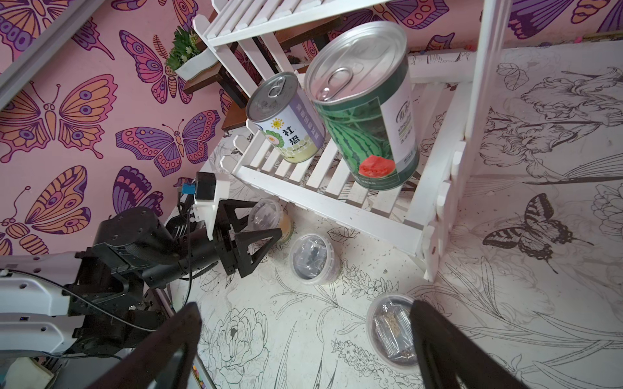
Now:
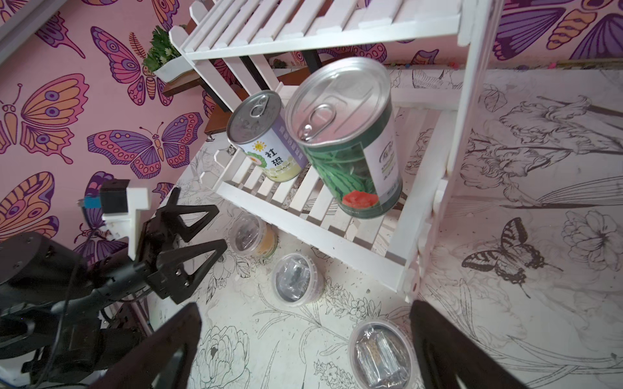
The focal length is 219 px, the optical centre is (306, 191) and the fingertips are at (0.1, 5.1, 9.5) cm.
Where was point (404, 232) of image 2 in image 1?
[421, 199]
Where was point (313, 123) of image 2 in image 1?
[331, 85]
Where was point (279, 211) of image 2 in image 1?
[296, 188]
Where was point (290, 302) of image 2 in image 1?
[307, 279]
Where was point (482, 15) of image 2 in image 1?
out of view
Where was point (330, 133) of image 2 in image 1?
[347, 91]
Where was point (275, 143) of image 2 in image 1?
[293, 121]
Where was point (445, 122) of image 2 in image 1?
[462, 94]
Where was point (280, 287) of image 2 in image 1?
[297, 266]
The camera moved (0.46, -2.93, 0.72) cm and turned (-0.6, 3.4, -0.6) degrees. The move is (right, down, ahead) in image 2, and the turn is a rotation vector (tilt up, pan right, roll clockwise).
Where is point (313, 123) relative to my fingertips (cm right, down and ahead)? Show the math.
Match in image 1: (331, 85)
Lens distortion: small, but non-square pixels can throw off triangulation
Depth by eye ≈ 15.4 cm
Right of the camera ≈ 0.5 cm
Down from the camera ≈ -4.5 cm
Offset = (right, down, depth) - fingertips = (0.5, -4.5, 15.4) - (0.1, 5.1, 9.5) = (0.4, -9.6, 5.9) cm
Would the fingertips close on that exact spot? no
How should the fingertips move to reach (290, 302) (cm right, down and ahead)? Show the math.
Match in image 1: (307, 279)
Lens distortion: small, but non-square pixels can throw off triangulation
Depth by eye ≈ 29.5 cm
Right of the camera ≈ -2.1 cm
Down from the camera ≈ 14.0 cm
Offset = (right, down, depth) - fingertips = (-2.1, 14.0, 29.5) - (0.1, 5.1, 9.5) = (-2.2, 8.9, 20.0) cm
Would the fingertips close on that exact spot? no
